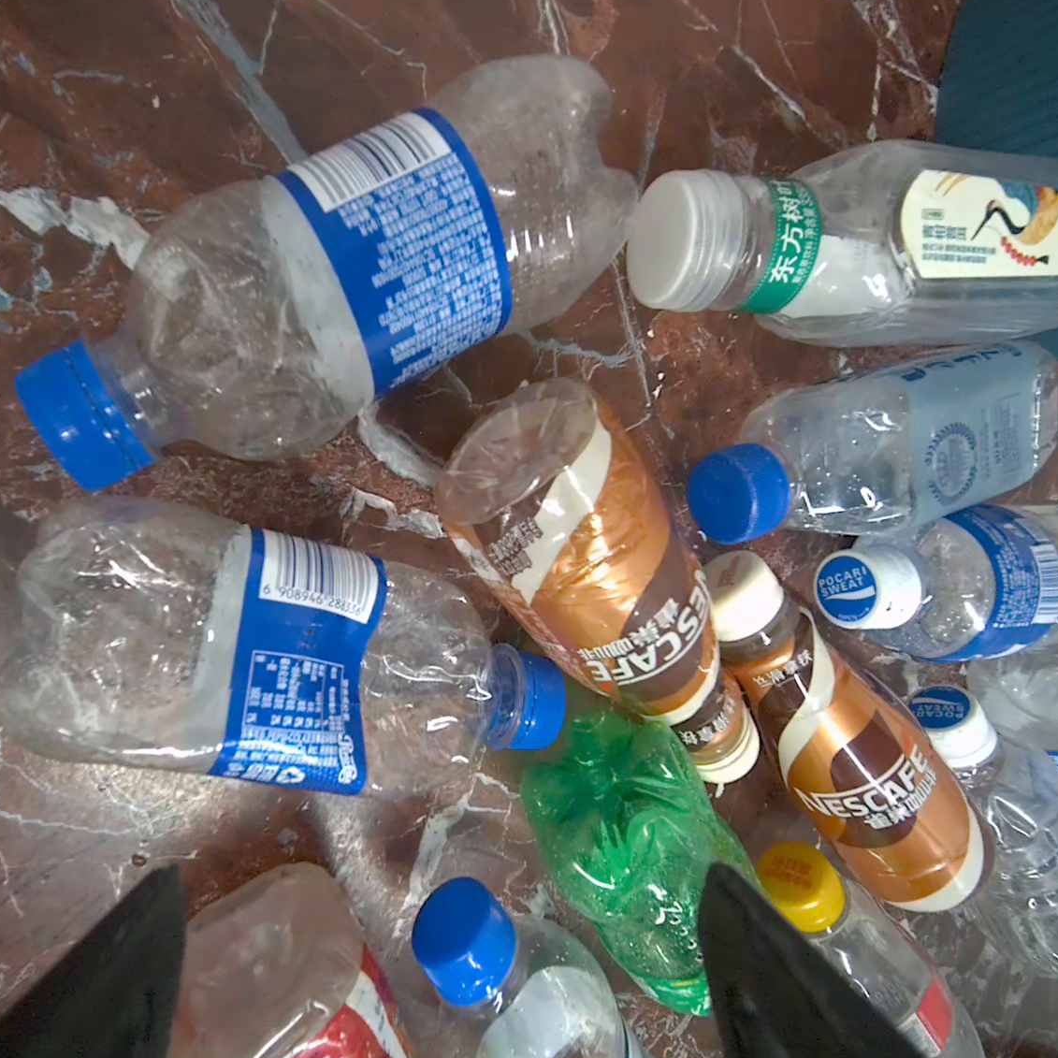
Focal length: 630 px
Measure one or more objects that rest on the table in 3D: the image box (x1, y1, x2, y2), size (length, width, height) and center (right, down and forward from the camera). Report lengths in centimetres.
- clear plastic bottle: [19, 56, 636, 490]; [14.7, 5.4, 6.2]; [-5.1, -5.6, 16.1] cm

